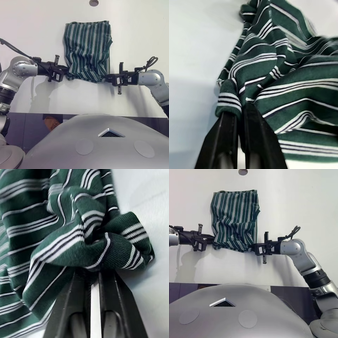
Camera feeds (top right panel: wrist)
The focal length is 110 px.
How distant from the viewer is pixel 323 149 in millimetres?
122

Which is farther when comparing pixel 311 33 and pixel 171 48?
pixel 311 33

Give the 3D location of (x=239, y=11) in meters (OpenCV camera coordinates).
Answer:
(-0.025, -0.123, 0.189)

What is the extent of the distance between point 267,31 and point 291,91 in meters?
0.104

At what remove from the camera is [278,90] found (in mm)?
107

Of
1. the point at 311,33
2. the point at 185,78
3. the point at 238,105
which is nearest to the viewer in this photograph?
the point at 238,105

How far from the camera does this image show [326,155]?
0.123 meters

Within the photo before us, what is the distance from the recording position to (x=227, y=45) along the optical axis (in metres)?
0.149

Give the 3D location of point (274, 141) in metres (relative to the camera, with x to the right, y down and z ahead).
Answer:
(0.012, 0.032, 0.058)

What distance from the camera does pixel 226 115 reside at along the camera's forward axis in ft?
0.221

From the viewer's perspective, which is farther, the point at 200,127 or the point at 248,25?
the point at 248,25

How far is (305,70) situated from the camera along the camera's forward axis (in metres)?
0.113

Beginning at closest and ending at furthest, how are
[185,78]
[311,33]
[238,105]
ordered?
[238,105]
[185,78]
[311,33]

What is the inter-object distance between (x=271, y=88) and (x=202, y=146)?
0.076 metres

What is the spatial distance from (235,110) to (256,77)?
46 mm

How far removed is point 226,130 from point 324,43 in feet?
0.750

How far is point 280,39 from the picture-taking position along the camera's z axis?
16.4 cm

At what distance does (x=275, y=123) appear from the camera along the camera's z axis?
0.102m

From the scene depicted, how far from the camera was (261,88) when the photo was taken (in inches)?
4.31

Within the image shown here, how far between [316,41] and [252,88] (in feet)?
0.602

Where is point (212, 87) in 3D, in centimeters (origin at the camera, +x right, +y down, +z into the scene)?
(-4.5, 0.3, 11.2)

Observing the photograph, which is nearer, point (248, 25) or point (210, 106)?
point (210, 106)
